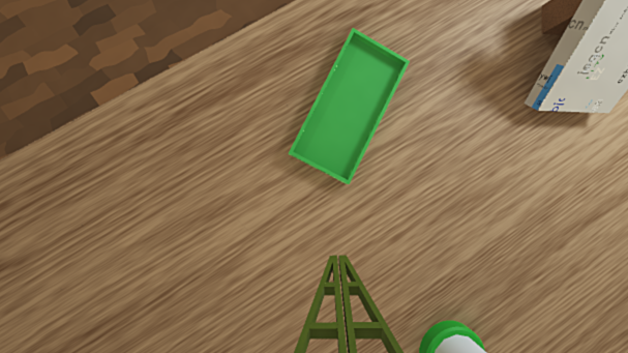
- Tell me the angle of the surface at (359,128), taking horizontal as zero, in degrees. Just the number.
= 0
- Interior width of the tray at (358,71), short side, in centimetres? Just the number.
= 8.2
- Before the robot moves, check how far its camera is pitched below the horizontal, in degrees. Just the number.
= 83
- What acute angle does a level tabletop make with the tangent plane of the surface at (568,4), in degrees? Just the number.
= 90
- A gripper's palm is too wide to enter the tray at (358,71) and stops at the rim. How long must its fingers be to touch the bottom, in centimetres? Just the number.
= 1.0
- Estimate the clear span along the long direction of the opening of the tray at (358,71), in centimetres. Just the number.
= 18.1
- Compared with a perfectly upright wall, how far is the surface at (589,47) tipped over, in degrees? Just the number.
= 52
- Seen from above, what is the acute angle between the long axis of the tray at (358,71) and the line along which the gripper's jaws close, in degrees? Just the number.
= 62
